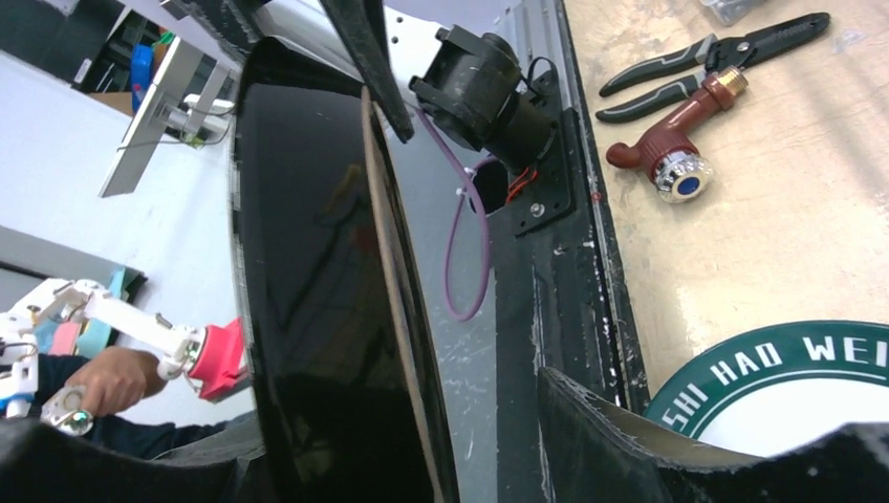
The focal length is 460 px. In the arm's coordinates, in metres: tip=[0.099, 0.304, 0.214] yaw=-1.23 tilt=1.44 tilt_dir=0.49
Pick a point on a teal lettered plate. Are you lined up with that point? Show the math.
Teal lettered plate: pixel (792, 381)
Going straight down, the gripper lands at: (709, 460)
Offset right in the image ≈ 0.057 m
Offset up in the image ≈ 0.028 m
Image right, in the arm's axes = (cos(yaw), sin(yaw)) = (cos(-1.23), sin(-1.23)) = (0.334, -0.942)
Image up, in the arm's axes = (-sin(yaw), cos(yaw)) = (0.942, 0.334)
Move = offset right × image right + offset up × image up = 0.057 × (0.334, -0.942) + 0.028 × (0.942, 0.334) = (0.045, -0.044) m
Target = tip + move = (0.099, 0.304) + (0.045, -0.044) = (0.144, 0.260) m
Distance to move = √(0.045² + (-0.044)²) = 0.063 m
Lined up (within 0.02 m)? 0.063 ≥ 0.02, so no
